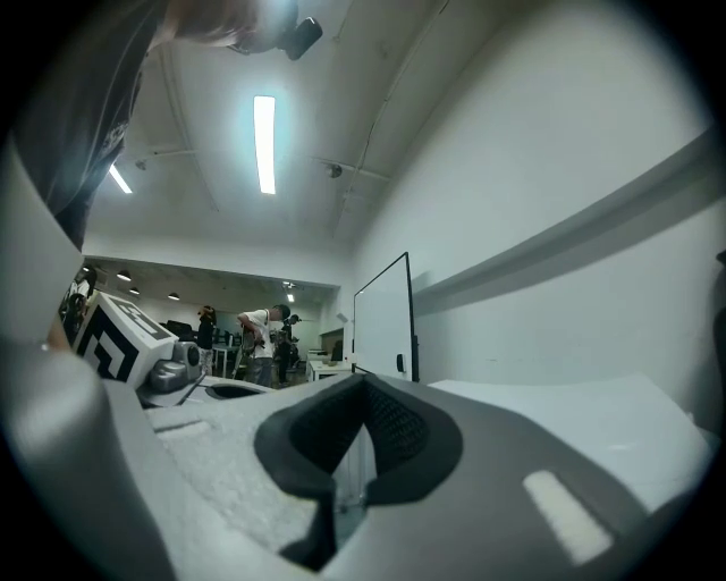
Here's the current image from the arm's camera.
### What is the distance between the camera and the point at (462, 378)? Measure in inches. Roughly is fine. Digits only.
37

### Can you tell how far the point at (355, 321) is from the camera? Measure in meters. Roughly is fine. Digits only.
2.13

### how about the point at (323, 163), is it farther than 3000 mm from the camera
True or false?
False.

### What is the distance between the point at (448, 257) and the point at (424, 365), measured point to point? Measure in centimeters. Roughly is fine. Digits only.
88

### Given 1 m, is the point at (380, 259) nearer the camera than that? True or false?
False.

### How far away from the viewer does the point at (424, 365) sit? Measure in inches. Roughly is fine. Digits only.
51

